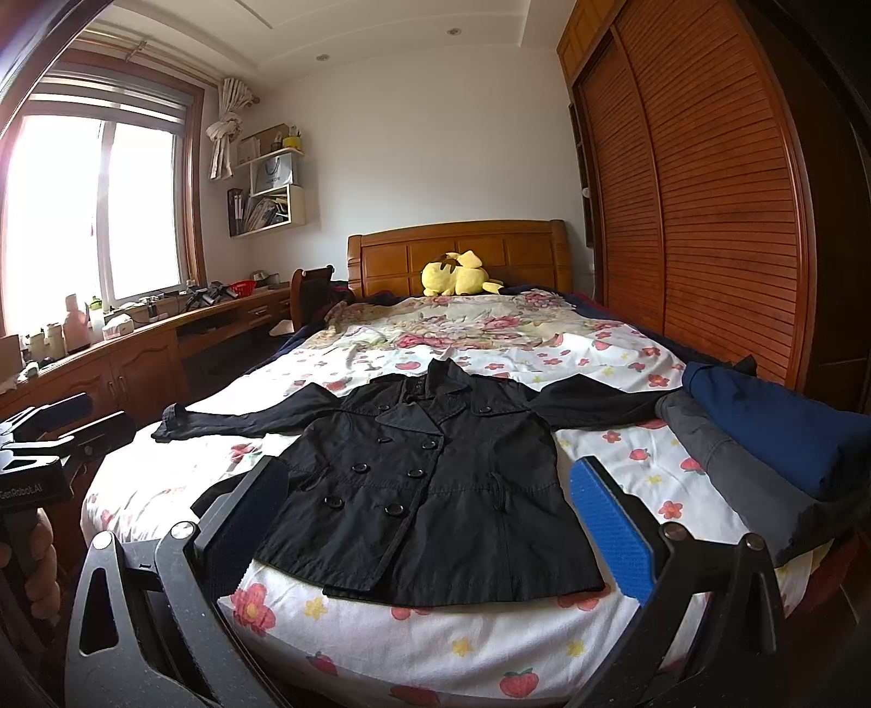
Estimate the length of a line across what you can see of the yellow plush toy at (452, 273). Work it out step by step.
Physical size ≈ 36.4 cm
Endpoints: (421, 275), (485, 271)
Size in pixels = sqrt((485 - 421)^2 + (275 - 271)^2) = 64 px
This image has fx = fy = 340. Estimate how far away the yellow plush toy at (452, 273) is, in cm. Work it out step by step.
Depth = focal length * physical size / size in pixels = 340 * 36.4 / 64 = 193.4 cm
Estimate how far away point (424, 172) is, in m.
1.929
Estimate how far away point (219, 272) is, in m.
1.916
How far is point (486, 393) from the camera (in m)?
0.708
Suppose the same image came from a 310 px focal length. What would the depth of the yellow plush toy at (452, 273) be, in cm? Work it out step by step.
Depth = focal length * physical size / size in pixels = 310 * 36.4 / 64 = 176.3 cm
